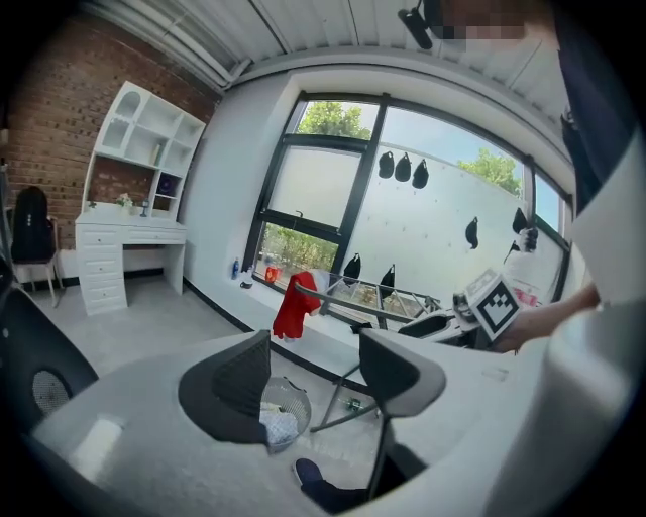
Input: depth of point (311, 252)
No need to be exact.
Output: 1.4m.
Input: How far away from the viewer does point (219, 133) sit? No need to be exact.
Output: 1.3m or so.
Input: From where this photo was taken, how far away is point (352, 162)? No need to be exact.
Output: 1.2m or so.
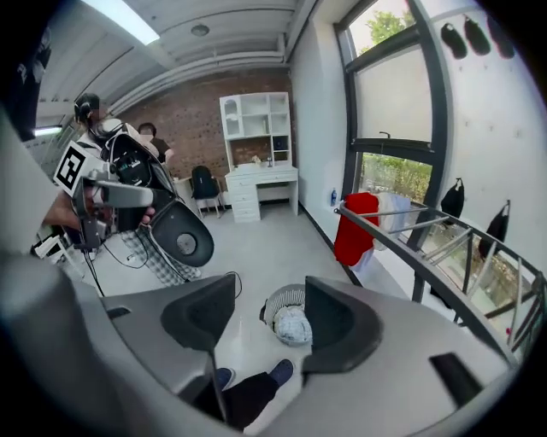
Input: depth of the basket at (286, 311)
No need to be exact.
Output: 0.7m.
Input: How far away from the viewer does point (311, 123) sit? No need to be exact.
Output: 1.4m or so.
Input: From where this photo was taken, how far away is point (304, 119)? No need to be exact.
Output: 1.6m or so.
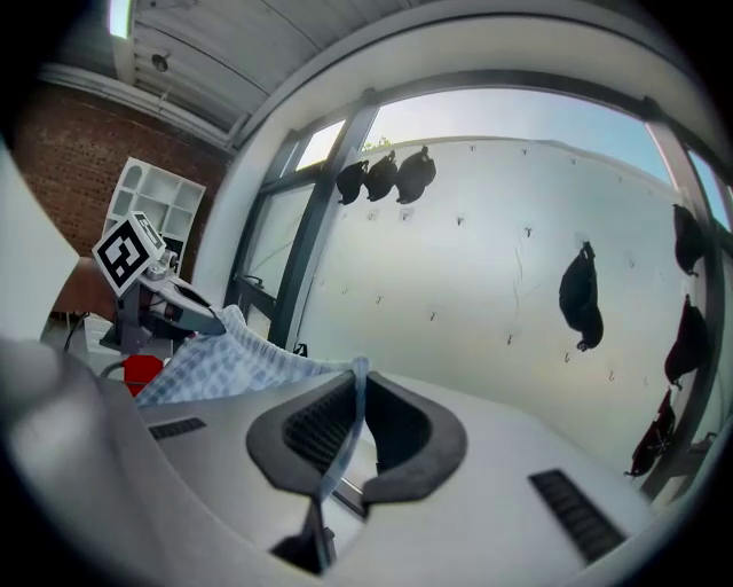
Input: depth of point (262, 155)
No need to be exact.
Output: 1.2m.
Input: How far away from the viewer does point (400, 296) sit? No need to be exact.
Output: 0.6m or so.
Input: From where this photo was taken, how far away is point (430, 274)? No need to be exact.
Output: 0.5m or so.
